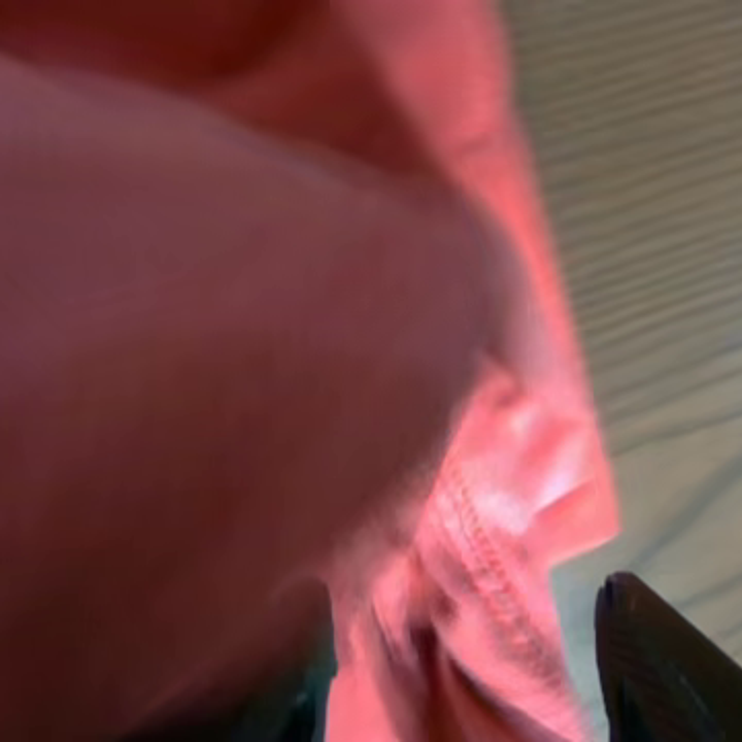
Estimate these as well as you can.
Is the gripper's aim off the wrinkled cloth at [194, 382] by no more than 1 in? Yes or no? No
